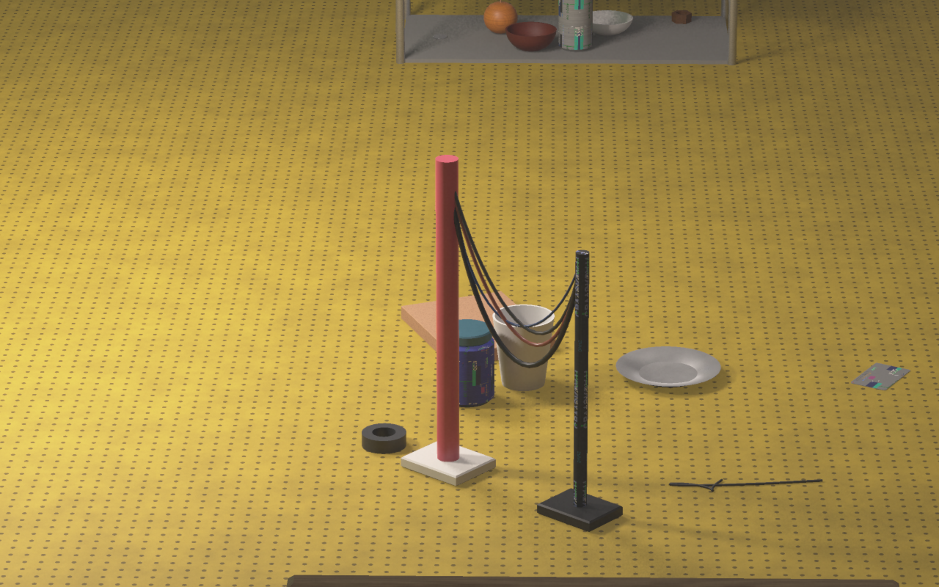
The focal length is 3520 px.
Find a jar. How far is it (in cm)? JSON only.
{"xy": [475, 363], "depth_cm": 483.1}
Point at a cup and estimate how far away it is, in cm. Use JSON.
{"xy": [522, 351], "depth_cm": 488.3}
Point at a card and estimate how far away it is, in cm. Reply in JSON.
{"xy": [880, 376], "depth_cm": 495.7}
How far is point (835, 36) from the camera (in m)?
6.47
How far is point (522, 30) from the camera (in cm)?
641.3
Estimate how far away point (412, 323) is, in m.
5.12
